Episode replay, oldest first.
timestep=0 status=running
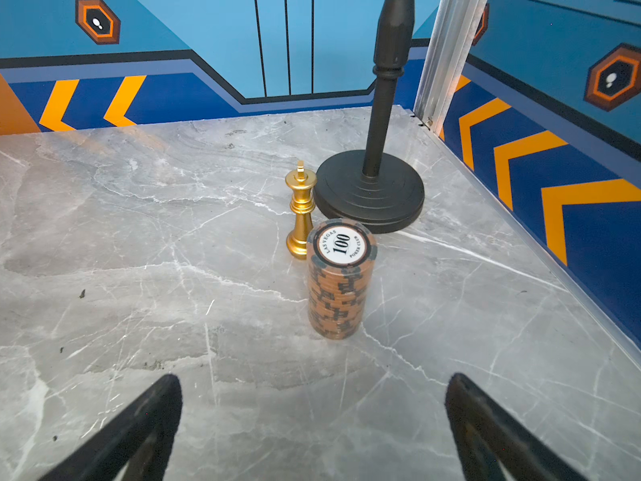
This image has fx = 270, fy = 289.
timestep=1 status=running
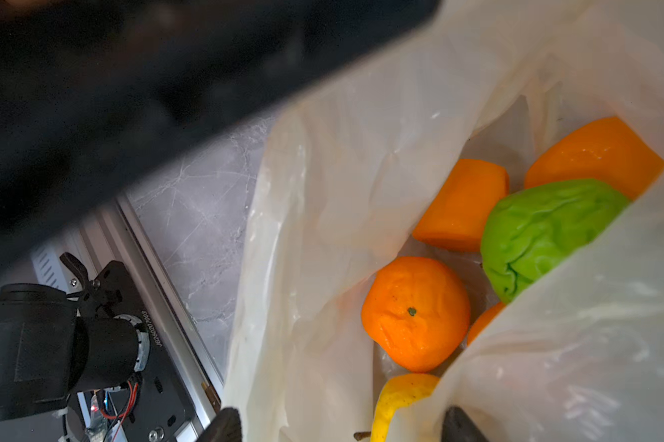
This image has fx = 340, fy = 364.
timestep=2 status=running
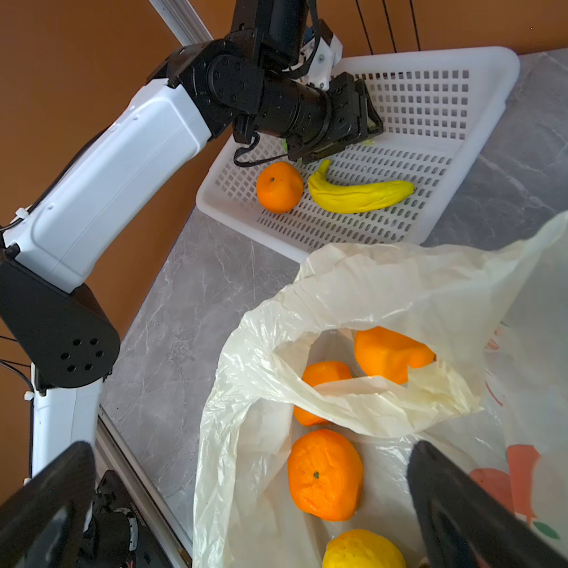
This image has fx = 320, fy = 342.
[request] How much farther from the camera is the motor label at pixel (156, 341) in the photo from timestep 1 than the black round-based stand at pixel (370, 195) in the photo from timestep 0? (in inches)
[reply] 3.2 inches
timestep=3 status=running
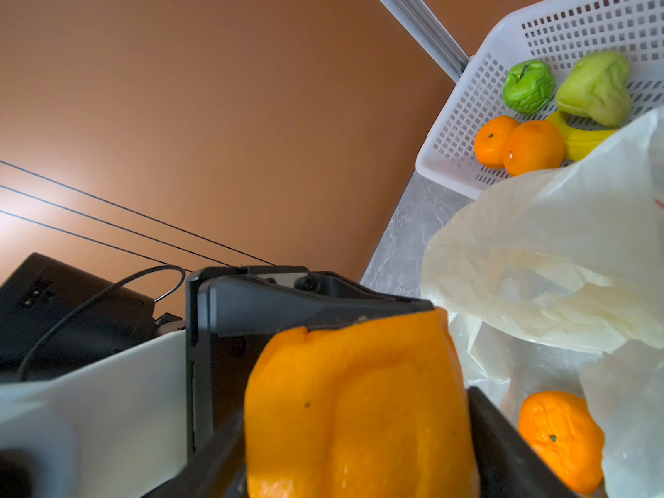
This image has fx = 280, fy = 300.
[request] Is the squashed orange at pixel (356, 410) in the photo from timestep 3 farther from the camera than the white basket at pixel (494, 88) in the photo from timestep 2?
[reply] No
